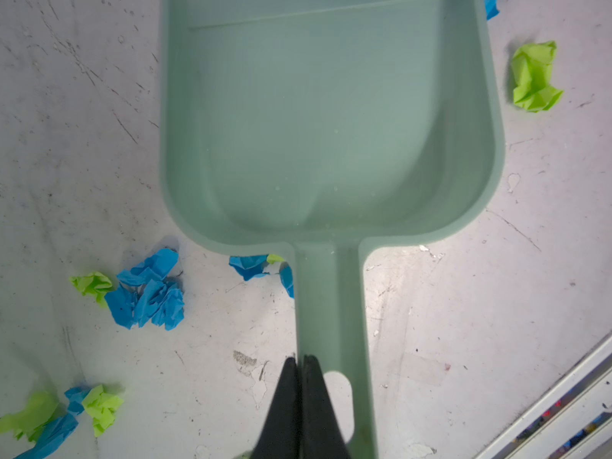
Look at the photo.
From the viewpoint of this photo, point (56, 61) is 6 inches away.
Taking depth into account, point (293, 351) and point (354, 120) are 6 inches apart.
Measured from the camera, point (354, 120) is 5 inches away.
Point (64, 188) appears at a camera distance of 7 inches.
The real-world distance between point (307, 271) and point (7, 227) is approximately 9 inches.
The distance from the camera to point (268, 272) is 7 inches.
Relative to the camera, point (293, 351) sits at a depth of 7 inches.
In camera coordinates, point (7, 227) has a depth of 7 inches.
